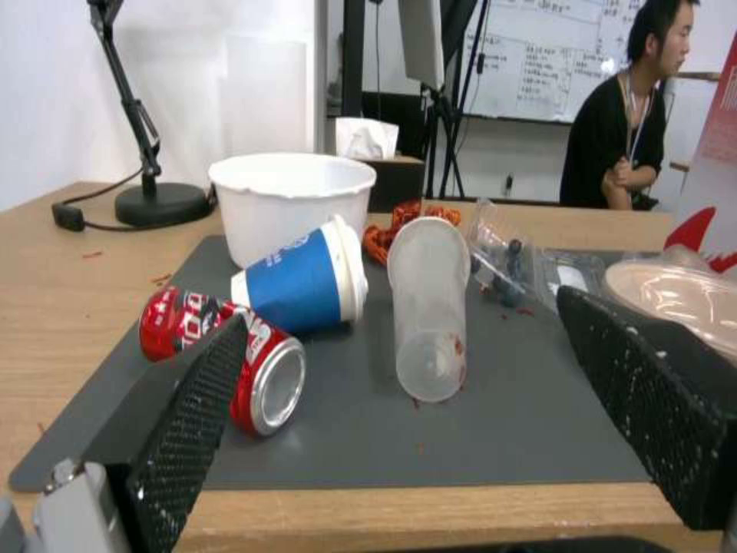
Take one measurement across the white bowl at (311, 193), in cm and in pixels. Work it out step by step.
Actual size ≈ 21.4 cm
Edges: (221, 216), (375, 177)
Size in pixels = √((375 - 221)² + (216 - 177)²) = 159 px
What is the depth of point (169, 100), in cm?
74.9
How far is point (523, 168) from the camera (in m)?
2.93
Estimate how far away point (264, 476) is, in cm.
25.0
